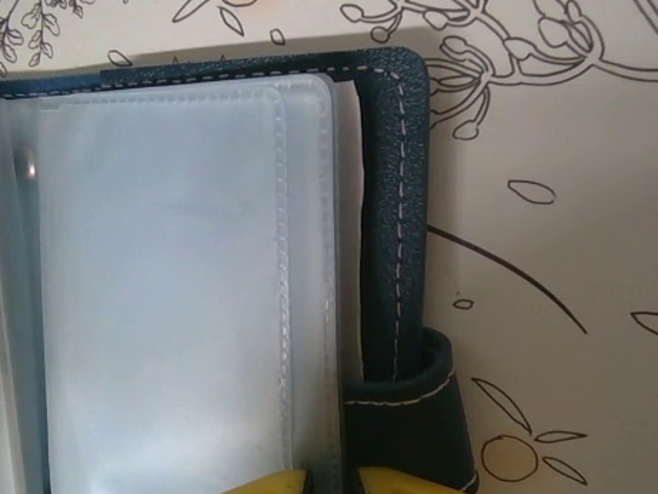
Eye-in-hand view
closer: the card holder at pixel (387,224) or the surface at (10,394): the card holder at pixel (387,224)
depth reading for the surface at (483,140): 8.4 cm
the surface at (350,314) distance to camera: 8.5 cm
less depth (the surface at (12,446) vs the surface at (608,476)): the surface at (608,476)
